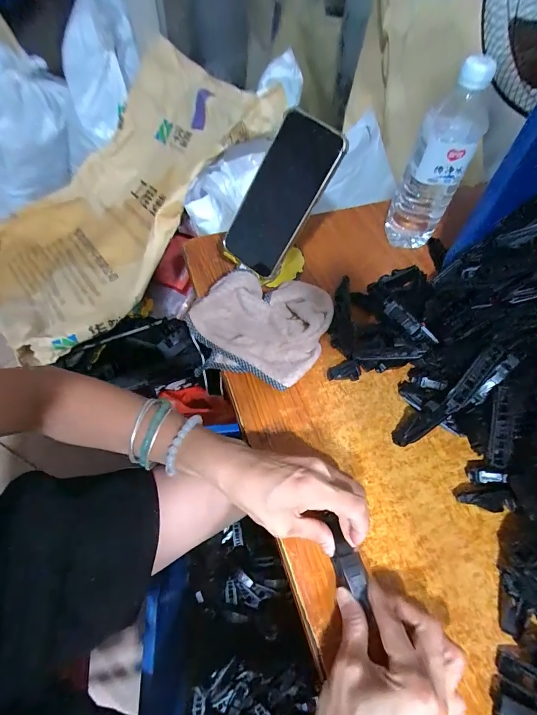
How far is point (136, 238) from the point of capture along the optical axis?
0.783 m

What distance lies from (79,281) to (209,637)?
74.9 centimetres

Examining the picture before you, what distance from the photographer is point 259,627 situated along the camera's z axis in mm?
677

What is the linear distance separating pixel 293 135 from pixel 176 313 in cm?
46.5

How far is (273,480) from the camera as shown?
10.80 inches

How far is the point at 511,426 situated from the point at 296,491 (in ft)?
0.715

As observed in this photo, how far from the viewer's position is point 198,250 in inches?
19.57

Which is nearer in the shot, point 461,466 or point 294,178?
point 461,466

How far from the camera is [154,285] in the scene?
83.6 cm

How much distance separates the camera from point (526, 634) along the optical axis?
10.97 inches

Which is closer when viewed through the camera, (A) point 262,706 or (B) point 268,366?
(B) point 268,366

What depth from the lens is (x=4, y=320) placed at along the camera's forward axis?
716mm

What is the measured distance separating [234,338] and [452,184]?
331 mm

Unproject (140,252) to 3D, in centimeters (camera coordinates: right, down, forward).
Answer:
(-26.3, -21.5, 72.5)

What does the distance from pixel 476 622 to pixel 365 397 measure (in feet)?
0.675

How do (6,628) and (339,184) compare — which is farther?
(339,184)

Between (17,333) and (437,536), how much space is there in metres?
0.754

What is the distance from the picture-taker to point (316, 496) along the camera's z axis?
263mm

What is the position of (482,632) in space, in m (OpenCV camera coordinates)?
(0.170, 0.218, 0.283)

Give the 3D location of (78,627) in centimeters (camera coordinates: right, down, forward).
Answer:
(-21.8, 31.0, 40.9)

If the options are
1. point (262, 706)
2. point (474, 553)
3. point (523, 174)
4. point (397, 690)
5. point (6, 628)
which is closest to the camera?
point (397, 690)

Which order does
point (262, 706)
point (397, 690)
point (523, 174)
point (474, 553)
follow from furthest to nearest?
point (262, 706)
point (523, 174)
point (474, 553)
point (397, 690)

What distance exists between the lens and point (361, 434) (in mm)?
362
